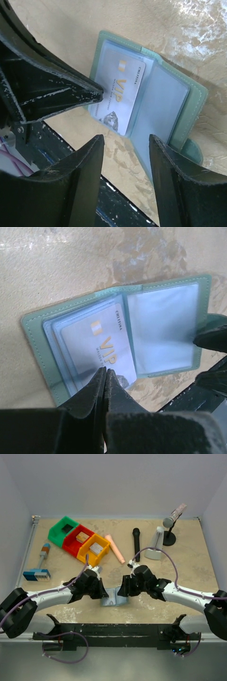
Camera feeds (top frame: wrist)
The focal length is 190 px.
* **the card at (x=119, y=94) camera depth (millimetres):** 205
* **point (x=93, y=13) depth value (millimetres):** 219
* **estimated 3D distance, the card at (x=119, y=94) to point (x=104, y=80) (millimetres):** 25
* **point (x=177, y=114) vs point (x=81, y=156) closest:** point (x=81, y=156)
* **camera range to point (x=168, y=56) (millimetres):** 175
* **more distant: point (x=69, y=192) or point (x=104, y=80):** point (x=104, y=80)
* **depth reading for point (x=127, y=163) (millimetres):** 242
